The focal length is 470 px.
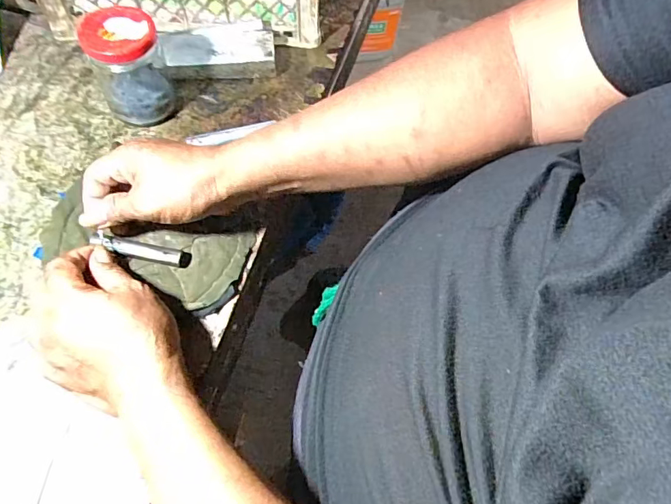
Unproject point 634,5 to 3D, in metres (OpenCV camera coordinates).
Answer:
(0.146, -0.120, 0.231)

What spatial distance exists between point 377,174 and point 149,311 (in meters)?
0.194

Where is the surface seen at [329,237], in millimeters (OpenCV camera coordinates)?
(-12, -31, 1016)

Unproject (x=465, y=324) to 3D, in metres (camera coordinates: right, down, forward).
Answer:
(0.067, 0.037, 0.244)

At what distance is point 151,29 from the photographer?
422mm

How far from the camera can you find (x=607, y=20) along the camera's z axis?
242 mm

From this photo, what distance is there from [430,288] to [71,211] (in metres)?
0.324

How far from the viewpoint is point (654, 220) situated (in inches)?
7.26

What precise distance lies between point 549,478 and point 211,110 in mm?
453

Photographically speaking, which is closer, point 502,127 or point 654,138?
point 654,138

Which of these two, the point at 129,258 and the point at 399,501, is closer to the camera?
the point at 399,501

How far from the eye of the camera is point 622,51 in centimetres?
24.3

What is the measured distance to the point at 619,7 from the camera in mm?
237

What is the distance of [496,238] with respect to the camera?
258 millimetres

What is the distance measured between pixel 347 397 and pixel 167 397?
114mm

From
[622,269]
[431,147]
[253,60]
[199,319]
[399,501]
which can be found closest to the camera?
[622,269]

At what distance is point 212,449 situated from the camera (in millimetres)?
275

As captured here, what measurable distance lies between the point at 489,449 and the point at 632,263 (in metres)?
0.100

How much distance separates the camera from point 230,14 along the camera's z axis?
52.7cm

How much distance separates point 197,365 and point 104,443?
0.080 metres

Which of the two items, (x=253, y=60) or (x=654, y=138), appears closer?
(x=654, y=138)

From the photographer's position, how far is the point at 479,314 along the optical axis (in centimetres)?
24.2

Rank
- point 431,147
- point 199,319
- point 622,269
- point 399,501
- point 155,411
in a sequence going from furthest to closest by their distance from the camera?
point 199,319
point 431,147
point 155,411
point 399,501
point 622,269
